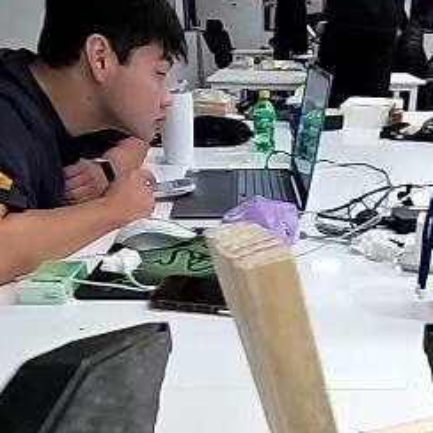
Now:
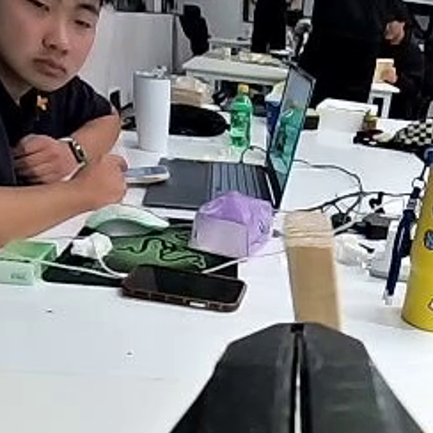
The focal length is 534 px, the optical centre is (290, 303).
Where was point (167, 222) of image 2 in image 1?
[194, 232]
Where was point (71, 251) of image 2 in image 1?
[101, 267]
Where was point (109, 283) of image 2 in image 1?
[138, 296]
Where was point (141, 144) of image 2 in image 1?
[168, 159]
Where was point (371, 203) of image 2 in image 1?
[399, 196]
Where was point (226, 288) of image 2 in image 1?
hidden
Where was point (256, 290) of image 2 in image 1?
hidden
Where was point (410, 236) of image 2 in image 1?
out of view
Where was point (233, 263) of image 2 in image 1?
hidden
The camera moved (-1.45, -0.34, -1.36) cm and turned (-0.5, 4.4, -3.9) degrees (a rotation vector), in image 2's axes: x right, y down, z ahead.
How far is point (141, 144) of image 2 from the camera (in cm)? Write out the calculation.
Same point in image 1: (168, 159)
Lens distortion: small
With the camera's turn undone = (168, 159) rotated by (0.5, -4.4, 3.9) degrees = (134, 141)
Shift in x = 134 − 141 = -7 px, too small to triangulate
Estimated depth ≈ 130.2 cm
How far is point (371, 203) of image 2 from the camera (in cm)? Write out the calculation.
Same point in image 1: (399, 196)
Lens distortion: small
With the camera's turn undone = (399, 196) rotated by (0.5, -4.4, 3.9) degrees = (364, 199)
Shift in x = 364 − 371 = -7 px, too small to triangulate
Estimated depth ≈ 103.3 cm
